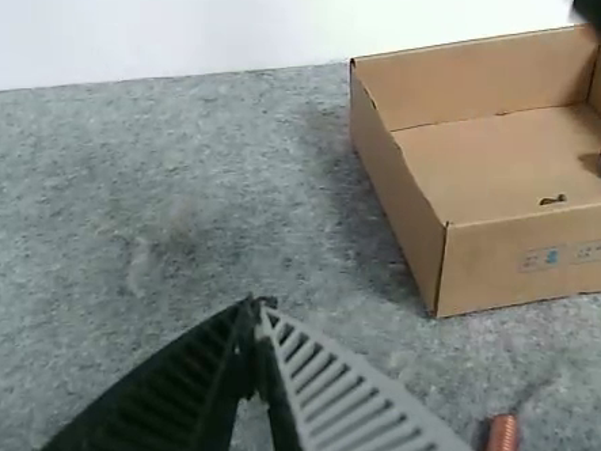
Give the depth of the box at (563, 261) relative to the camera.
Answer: About 244 millimeters.
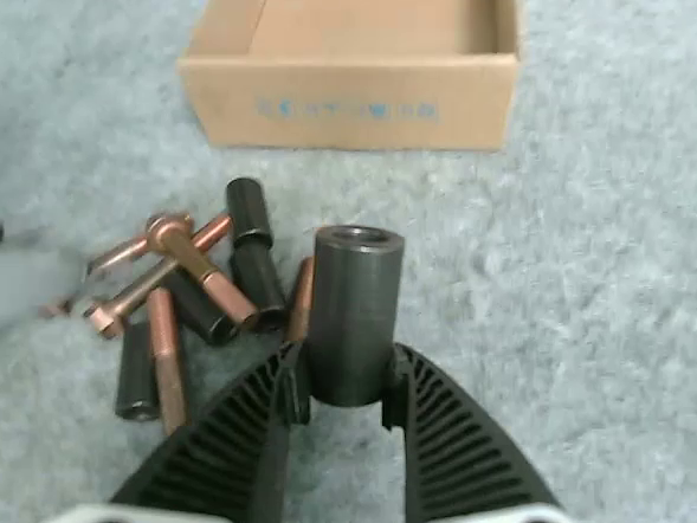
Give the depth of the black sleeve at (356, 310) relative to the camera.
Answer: About 108 millimeters.
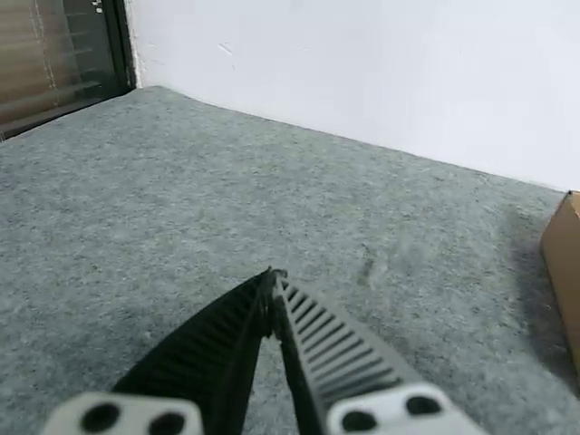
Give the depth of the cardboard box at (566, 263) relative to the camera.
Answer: About 281 millimeters.
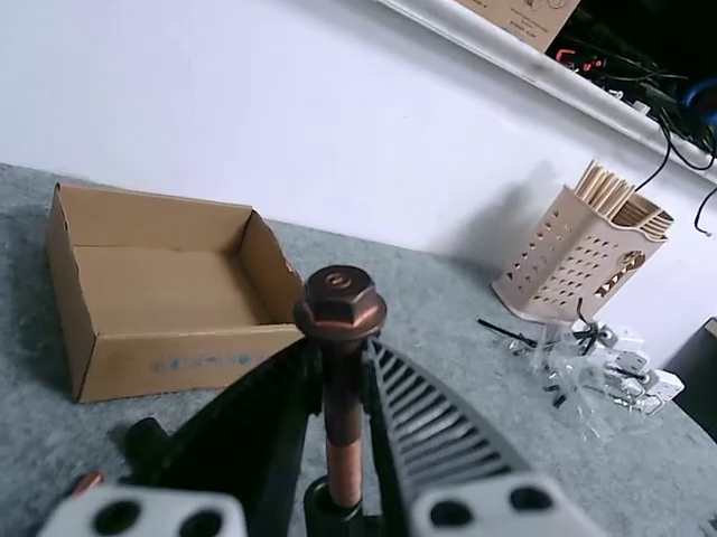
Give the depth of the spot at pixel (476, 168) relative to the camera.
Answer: About 611 millimeters.
